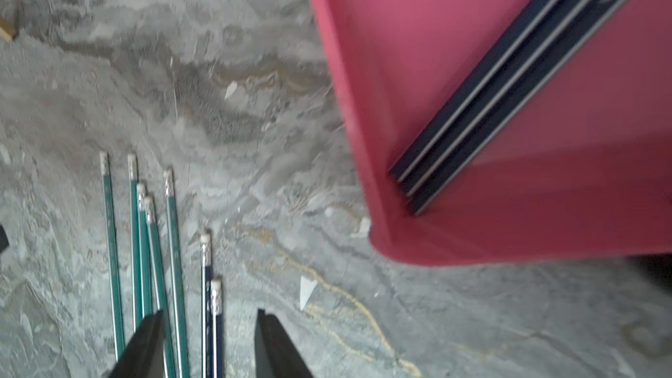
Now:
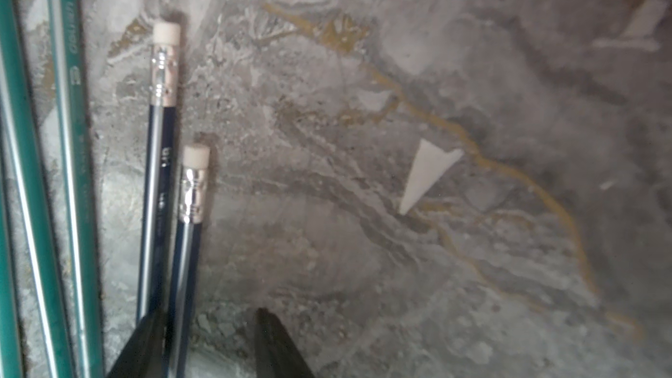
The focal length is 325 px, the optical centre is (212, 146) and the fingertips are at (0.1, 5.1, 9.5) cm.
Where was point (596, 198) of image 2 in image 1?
[374, 301]
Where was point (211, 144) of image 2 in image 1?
[224, 279]
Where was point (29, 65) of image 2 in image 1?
[161, 249]
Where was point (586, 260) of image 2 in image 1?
[381, 332]
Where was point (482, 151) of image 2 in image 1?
[324, 280]
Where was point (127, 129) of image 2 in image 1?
[195, 274]
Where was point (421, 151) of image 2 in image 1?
[301, 281]
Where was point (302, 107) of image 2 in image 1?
[256, 263]
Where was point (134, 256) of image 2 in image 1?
[199, 333]
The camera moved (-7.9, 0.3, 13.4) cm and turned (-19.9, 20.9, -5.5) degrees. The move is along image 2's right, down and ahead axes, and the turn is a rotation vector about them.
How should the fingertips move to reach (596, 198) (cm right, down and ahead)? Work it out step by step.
In image 1: (374, 301)
Lens distortion: small
Corrected for the turn = (374, 301) rotated by (19.9, -20.9, 5.5) degrees = (228, 176)
Parallax in x = 228 - 596 = -368 px
Pixels from centre = 228 - 212 = 16 px
Depth = (focal length * move right - pixels from centre * move ahead) / parallax = (325 * (-7.9) - 16 * 13.4) / (-368) = (-2567.5 - 214.4) / (-368) = -2781.9 / (-368) = 7.6 cm
Right of the camera = (x - centre x) * depth / focal length = (596 - 212) * 7.6 / 325 = 9.0 cm
Down from the camera = (y - centre y) * depth / focal length = (198 - 146) * 7.6 / 325 = 1.2 cm
From the fingertips = (right, down, depth) - fingertips = (9.0, 1.2, 7.6) - (0.1, 5.1, 9.5) = (8.9, -3.9, -1.9) cm
Would the fingertips close on that exact spot? no
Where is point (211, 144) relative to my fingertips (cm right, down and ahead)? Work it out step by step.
In image 1: (224, 279)
Lens distortion: small
Corrected for the turn = (224, 279) rotated by (19.9, -20.9, 5.5) degrees = (97, 157)
Parallax in x = 97 - 211 = -114 px
Pixels from centre = 97 - 212 = -115 px
Depth = (focal length * move right - pixels from centre * move ahead) / parallax = (325 * (-7.9) - (-115) * 13.4) / (-114) = (-2567.5 - (-1541)) / (-114) = -1026.5 / (-114) = 9.0 cm
Right of the camera = (x - centre x) * depth / focal length = (211 - 212) * 9.0 / 325 = 0.0 cm
Down from the camera = (y - centre y) * depth / focal length = (144 - 146) * 9.0 / 325 = -0.1 cm
From the fingertips = (right, down, depth) - fingertips = (0.0, -0.1, 9.0) - (0.1, 5.1, 9.5) = (-0.1, -5.2, -0.5) cm
Would the fingertips close on that exact spot? no
